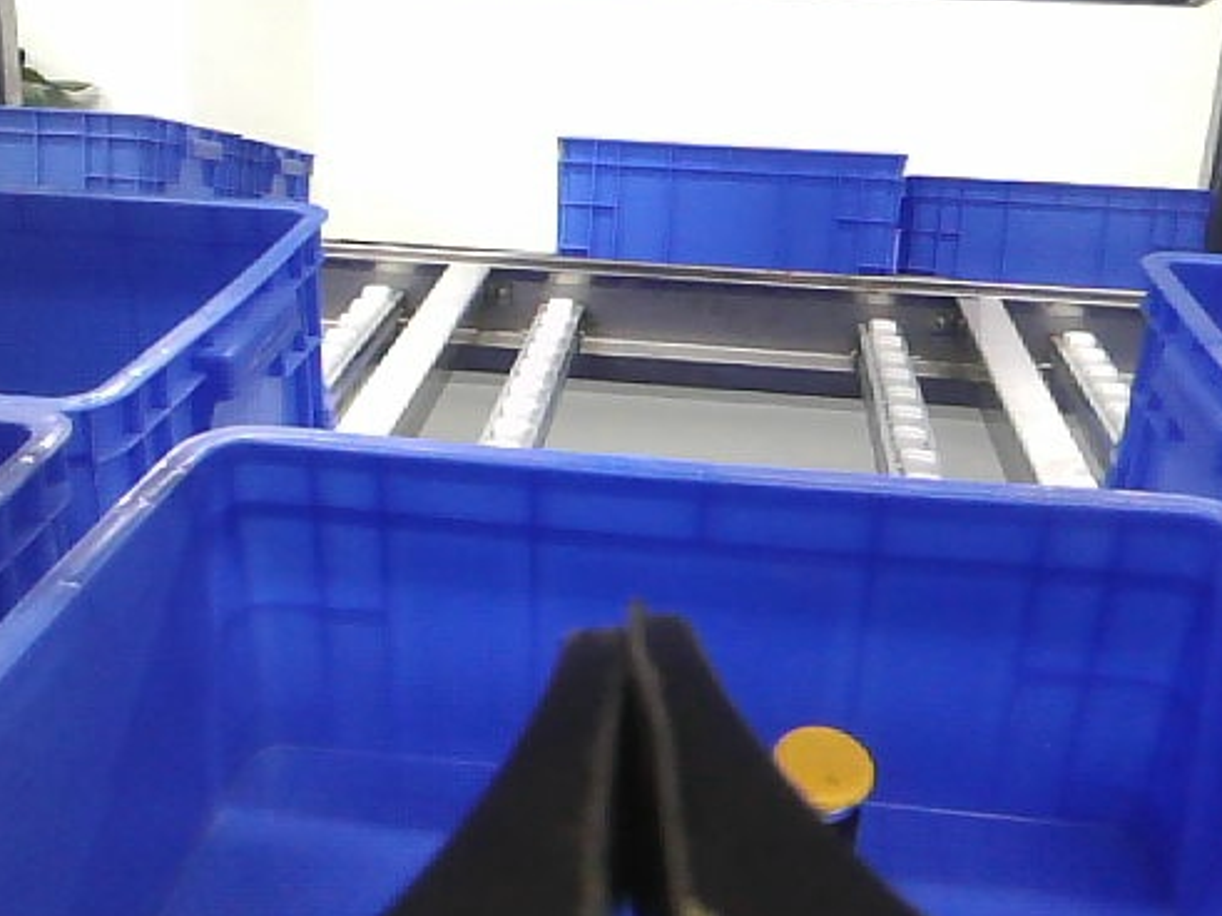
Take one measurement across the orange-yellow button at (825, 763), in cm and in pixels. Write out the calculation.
Actual size ≈ 3.8 cm
Endpoints: (791, 729), (865, 803)
Size in pixels = √((865 - 791)² + (803 - 729)²) = 105 px
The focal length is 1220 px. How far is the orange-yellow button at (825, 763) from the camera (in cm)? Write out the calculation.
Distance = focal length · actual size / size in pixels = 1220 · 3.8 / 105 = 44.2 cm
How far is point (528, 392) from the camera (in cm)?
96.3
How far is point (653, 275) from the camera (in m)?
1.17
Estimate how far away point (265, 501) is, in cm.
51.8
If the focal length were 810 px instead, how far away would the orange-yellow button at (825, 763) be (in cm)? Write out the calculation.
Distance = focal length · actual size / size in pixels = 810 · 3.8 / 105 = 29.3 cm
